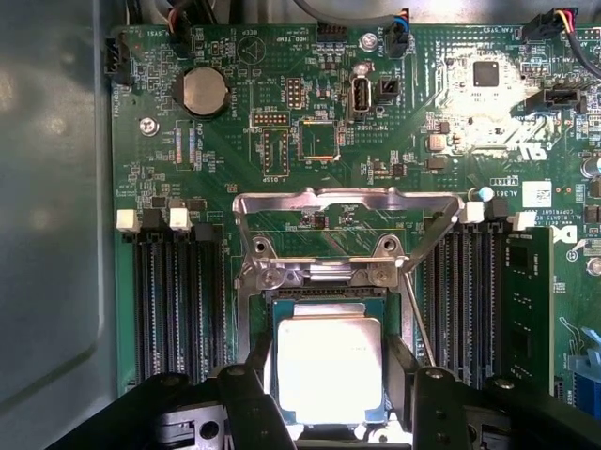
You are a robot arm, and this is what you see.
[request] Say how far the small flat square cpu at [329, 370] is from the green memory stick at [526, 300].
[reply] About 3.2 inches.
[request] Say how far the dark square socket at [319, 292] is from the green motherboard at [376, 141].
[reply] About 2.8 inches.
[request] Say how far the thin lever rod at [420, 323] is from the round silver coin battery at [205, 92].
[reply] About 5.3 inches.
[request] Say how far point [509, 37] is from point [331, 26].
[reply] About 3.1 inches.
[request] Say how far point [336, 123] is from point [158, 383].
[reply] About 4.7 inches.
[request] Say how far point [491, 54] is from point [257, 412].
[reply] About 6.7 inches.
